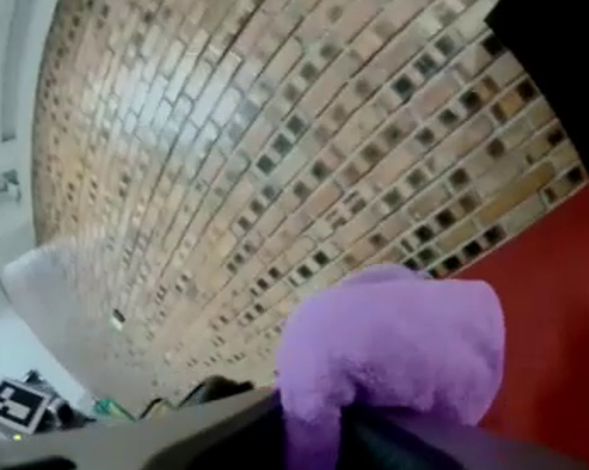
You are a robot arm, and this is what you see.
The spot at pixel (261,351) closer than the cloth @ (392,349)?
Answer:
No
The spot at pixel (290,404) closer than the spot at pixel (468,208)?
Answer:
Yes
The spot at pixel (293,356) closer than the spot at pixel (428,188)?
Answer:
Yes
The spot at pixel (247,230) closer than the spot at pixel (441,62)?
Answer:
No
